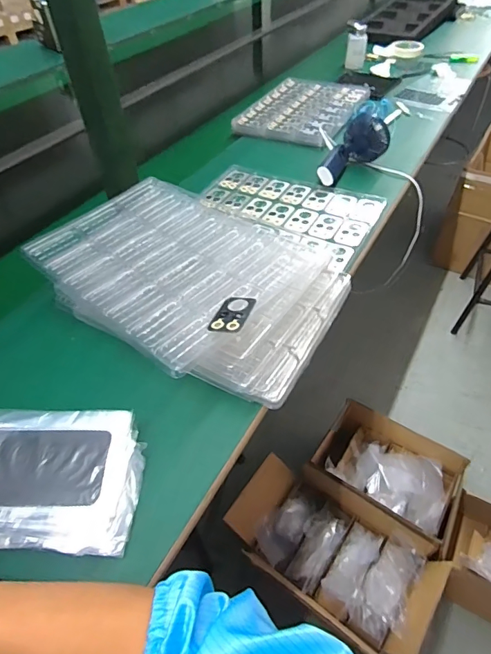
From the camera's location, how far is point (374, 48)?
4.305 feet

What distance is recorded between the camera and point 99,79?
1.823 ft

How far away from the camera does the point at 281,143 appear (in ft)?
3.074

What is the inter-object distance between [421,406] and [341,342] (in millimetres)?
387

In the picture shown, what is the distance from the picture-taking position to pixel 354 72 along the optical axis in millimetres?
1202

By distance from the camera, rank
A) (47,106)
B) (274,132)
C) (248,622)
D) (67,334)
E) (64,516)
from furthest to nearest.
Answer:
(47,106)
(274,132)
(67,334)
(64,516)
(248,622)

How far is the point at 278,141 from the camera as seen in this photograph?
937 millimetres

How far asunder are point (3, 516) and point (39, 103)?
1.471 metres

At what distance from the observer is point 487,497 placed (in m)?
1.152

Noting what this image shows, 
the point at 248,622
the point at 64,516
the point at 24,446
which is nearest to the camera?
the point at 248,622

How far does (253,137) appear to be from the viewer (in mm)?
943

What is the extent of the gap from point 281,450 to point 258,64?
2.225 metres

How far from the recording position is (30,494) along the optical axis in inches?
14.81

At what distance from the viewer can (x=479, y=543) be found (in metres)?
0.910

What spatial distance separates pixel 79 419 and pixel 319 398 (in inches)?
47.75

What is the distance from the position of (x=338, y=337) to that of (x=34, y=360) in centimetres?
116.3

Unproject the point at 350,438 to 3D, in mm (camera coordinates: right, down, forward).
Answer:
(271, 287, 1076)

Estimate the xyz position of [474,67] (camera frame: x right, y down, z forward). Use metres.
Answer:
(0.642, -0.729, 1.177)

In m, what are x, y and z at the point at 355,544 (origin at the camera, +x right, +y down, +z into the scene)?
(0.236, 0.468, 0.902)

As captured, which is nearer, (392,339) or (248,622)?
(248,622)

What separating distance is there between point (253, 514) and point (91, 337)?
613mm

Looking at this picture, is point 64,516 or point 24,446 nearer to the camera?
point 64,516

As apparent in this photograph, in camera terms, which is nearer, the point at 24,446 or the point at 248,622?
the point at 248,622
